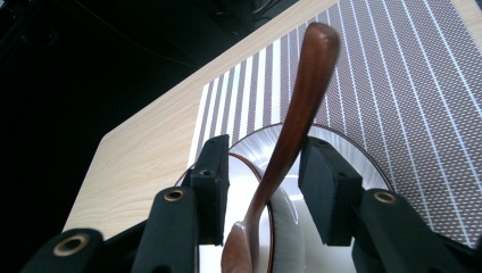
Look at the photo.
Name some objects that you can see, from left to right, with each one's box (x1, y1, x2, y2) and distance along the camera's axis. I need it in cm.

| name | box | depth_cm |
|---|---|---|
| striped woven placemat | [190, 0, 482, 247] | 17.8 |
| white plate | [200, 125, 388, 273] | 13.5 |

